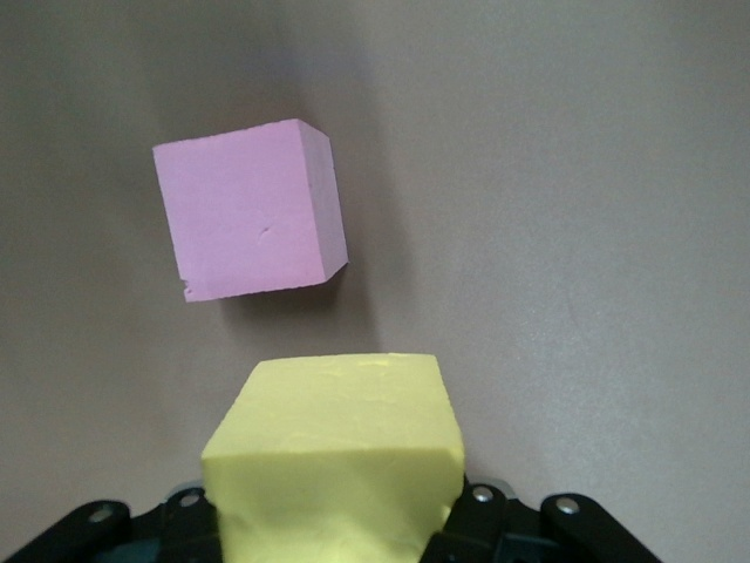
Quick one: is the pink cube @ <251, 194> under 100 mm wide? Yes.
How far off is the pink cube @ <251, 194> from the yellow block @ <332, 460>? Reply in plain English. That's roughly 108 mm.
